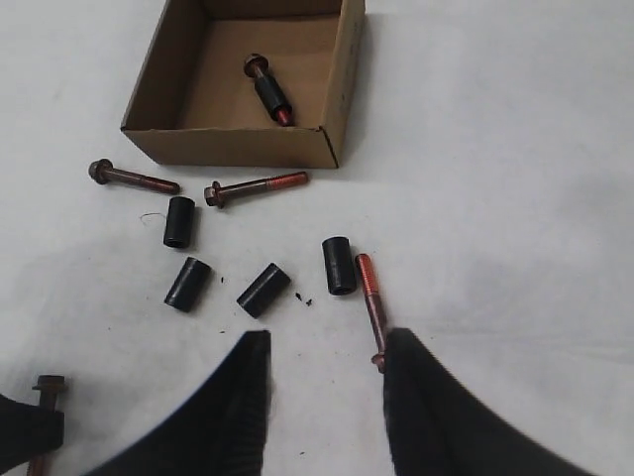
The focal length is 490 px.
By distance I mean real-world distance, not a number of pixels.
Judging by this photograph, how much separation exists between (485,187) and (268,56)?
20.6 cm

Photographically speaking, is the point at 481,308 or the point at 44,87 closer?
the point at 481,308

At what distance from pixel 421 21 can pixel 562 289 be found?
0.752 ft

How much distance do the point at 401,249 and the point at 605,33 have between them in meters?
0.21

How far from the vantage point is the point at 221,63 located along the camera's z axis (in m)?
0.41

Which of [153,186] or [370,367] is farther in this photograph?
[153,186]

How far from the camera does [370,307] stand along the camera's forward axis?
29.4 cm

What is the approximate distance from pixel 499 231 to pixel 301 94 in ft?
0.59

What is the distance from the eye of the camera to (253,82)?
39.4 cm

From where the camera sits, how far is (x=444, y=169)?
33.1cm

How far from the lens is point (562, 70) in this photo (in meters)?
0.34

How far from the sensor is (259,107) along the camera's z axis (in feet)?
1.25

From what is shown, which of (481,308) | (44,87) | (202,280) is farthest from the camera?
(44,87)

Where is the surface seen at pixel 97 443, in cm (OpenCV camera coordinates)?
(-13.8, 14.1, 30.4)

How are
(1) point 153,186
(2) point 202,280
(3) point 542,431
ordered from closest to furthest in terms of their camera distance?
(3) point 542,431 < (2) point 202,280 < (1) point 153,186

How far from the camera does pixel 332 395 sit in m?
0.29

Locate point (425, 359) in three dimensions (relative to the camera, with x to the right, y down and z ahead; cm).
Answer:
(2.0, 2.6, 9.0)

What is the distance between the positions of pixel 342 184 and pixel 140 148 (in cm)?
15.6

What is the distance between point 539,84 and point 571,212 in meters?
0.10

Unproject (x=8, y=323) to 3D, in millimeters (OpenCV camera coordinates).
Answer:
(-224, 77, 352)

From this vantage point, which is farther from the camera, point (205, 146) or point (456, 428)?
point (205, 146)

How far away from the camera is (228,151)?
1.137 feet

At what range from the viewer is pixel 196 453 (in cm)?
6.7
